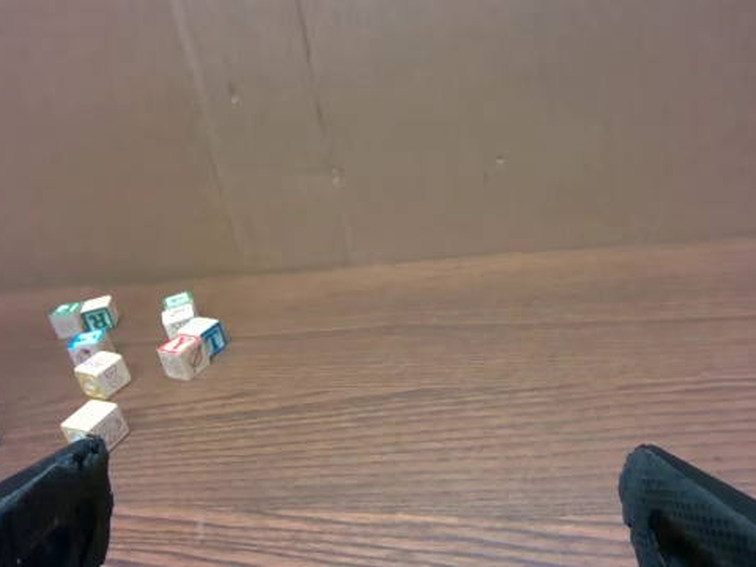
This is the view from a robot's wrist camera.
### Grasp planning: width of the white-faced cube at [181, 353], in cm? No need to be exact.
4 cm

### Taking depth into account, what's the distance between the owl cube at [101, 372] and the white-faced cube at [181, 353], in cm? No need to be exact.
7 cm

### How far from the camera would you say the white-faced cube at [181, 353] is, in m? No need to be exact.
0.46 m

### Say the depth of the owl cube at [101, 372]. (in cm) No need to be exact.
45 cm

